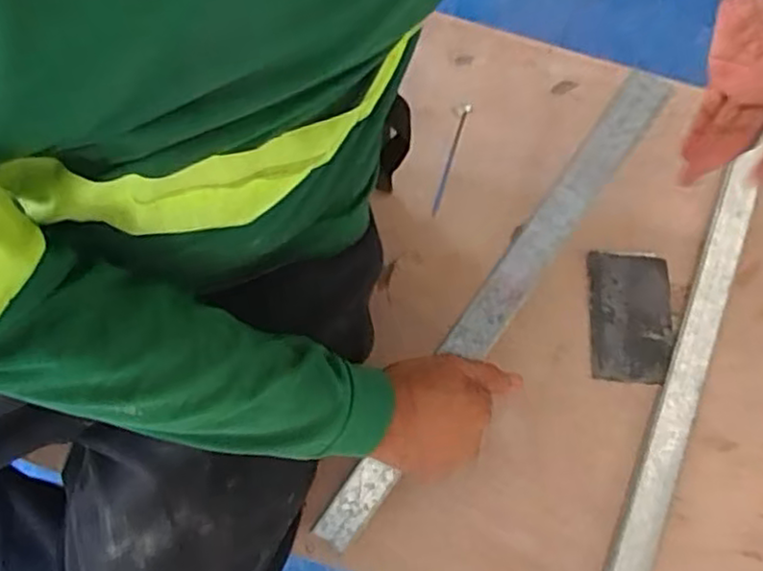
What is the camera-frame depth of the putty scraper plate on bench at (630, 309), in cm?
67.6
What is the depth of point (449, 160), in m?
0.726
